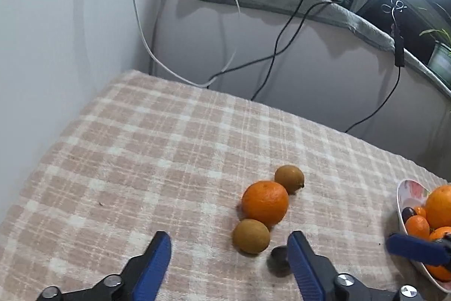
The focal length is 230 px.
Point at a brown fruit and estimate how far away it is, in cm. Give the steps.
Position in the image: (251, 238)
Edges: (236, 226), (267, 247)
Size in pixels = √((267 - 236)² + (247 - 226)²) = 37 px
Physical size ≈ 2.8 cm
Distance from the camera = focal length × physical size / size in pixels = 230 × 2.8 / 37 = 17.4 cm
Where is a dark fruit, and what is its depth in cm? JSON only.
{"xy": [407, 213], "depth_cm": 23.0}
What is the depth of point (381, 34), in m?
0.330
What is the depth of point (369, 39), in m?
0.343
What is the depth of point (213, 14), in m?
0.353
